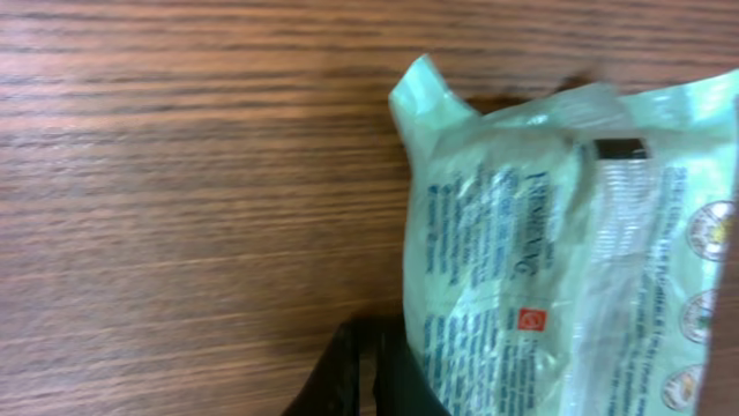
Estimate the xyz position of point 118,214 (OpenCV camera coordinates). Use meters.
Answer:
(-0.055, 0.001, 0.082)

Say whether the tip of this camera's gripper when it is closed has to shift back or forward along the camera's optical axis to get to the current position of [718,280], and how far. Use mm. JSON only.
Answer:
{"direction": "forward", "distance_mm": 28}

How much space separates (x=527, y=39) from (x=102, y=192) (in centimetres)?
10.4

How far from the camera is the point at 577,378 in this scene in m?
0.085

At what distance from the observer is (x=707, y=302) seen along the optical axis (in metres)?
0.087

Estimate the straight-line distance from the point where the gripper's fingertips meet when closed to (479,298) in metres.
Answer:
0.032

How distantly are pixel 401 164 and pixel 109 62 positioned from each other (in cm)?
6.5

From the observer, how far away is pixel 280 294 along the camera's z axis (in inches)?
3.67

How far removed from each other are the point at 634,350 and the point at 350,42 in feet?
0.317

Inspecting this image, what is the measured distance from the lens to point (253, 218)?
3.45 inches

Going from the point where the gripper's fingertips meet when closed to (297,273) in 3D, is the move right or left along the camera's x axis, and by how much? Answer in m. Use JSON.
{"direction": "left", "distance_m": 0.017}

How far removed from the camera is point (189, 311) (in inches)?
3.53

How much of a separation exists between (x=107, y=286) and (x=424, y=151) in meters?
0.077

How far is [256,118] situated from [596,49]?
0.286ft

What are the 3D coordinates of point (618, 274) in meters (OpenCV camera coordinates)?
(0.054, 0.014, 0.081)

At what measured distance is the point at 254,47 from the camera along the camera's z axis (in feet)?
0.261

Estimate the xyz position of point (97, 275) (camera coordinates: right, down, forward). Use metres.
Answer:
(-0.061, 0.015, 0.083)

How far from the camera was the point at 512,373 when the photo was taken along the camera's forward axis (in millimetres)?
84

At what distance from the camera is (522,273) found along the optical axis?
0.078 metres

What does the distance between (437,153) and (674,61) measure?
79 millimetres

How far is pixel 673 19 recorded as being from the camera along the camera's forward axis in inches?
3.87

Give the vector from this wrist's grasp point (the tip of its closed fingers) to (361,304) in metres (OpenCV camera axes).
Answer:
(-0.001, -0.009, 0.003)
